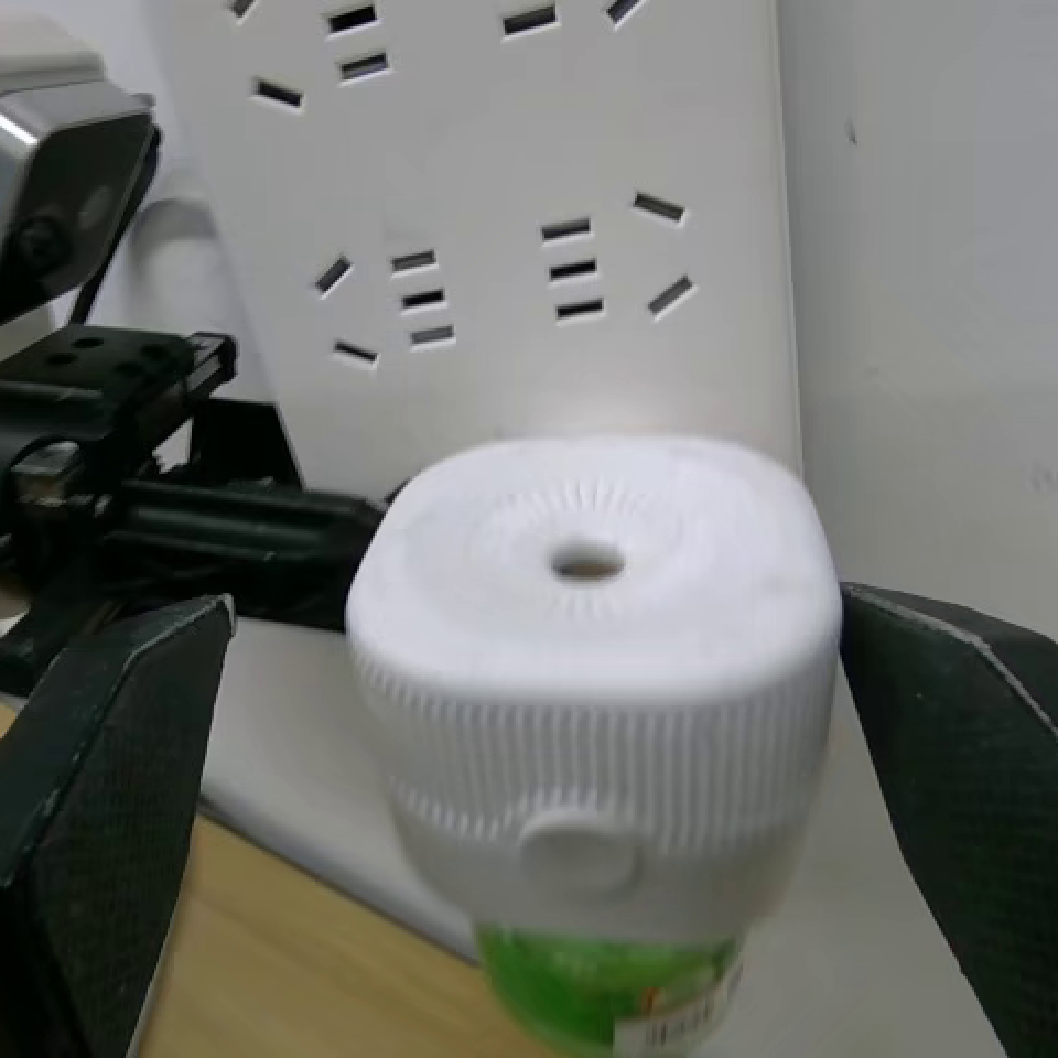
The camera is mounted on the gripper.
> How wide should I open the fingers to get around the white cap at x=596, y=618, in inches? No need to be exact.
around 2 inches
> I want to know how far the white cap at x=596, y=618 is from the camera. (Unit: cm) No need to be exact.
around 9 centimetres
